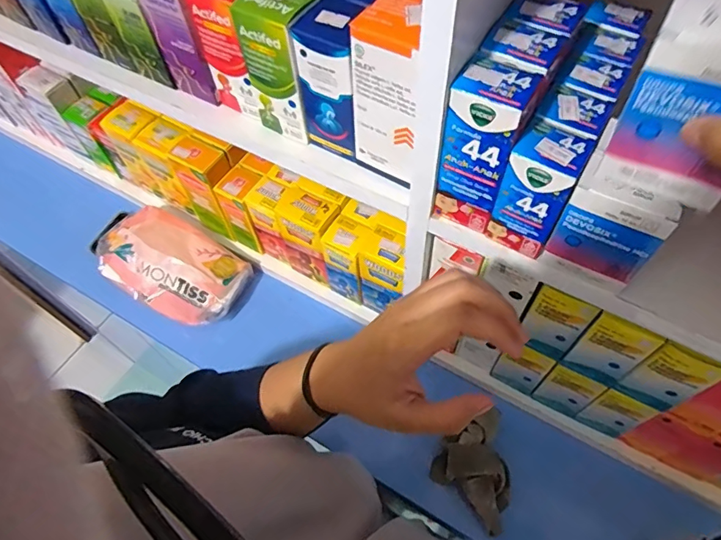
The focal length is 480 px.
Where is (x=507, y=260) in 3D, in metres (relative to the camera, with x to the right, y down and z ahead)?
(0.110, -0.007, 0.364)

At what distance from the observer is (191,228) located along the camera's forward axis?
0.659 meters

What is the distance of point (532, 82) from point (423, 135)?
7.3 cm

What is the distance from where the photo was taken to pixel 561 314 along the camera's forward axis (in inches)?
15.40

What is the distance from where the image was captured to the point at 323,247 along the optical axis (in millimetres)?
537

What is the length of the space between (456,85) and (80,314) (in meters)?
1.719

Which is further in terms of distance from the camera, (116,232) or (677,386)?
(116,232)

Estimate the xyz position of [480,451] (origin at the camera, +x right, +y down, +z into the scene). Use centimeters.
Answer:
(12.1, 18.3, 49.0)

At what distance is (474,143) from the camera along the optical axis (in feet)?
0.987

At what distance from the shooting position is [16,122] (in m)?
0.838

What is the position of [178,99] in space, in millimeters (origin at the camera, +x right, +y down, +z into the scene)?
(-173, -162, 461)

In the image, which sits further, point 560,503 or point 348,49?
point 560,503

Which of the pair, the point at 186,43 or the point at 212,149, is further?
the point at 212,149

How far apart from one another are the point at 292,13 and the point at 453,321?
0.782 ft

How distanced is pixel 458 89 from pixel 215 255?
0.439m

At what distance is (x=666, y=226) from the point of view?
269 millimetres

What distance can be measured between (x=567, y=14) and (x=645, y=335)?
23.1cm

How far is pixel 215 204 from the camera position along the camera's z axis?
0.609 m

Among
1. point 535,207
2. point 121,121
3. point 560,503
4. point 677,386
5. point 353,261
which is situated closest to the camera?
point 535,207

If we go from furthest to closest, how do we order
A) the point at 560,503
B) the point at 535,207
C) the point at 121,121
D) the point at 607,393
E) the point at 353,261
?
1. the point at 560,503
2. the point at 121,121
3. the point at 353,261
4. the point at 607,393
5. the point at 535,207

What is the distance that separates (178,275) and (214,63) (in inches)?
11.38

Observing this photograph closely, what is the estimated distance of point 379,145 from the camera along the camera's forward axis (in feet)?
1.220

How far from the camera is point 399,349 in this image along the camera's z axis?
0.872ft
